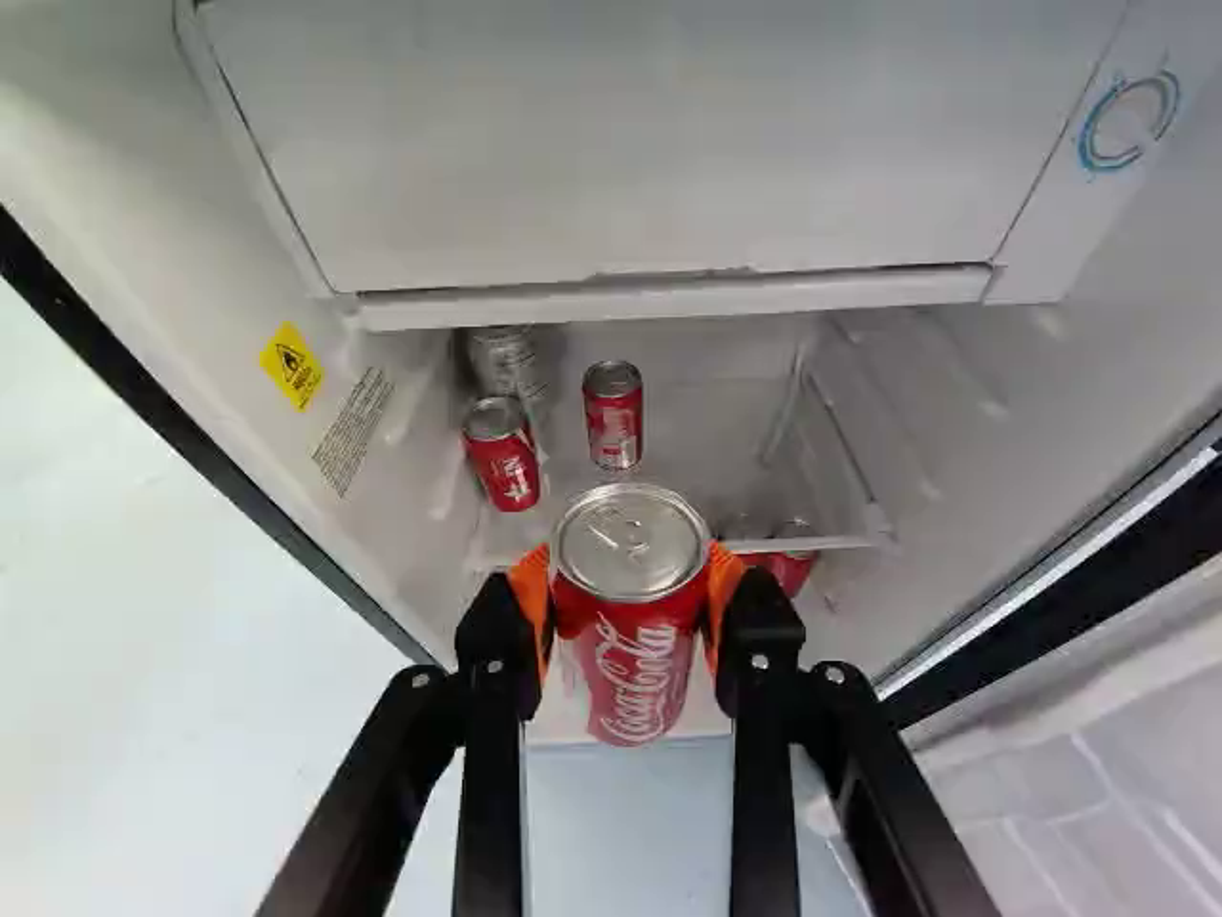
Does the red drink can @ (x=499, y=440) measure wider than 40 millimetres across? Write 1 for yes and 0 for no. Answer: 1
What would a ruler say the red drink can @ (x=499, y=440) is, lengthwise? Roughly is fine. Answer: 109 millimetres
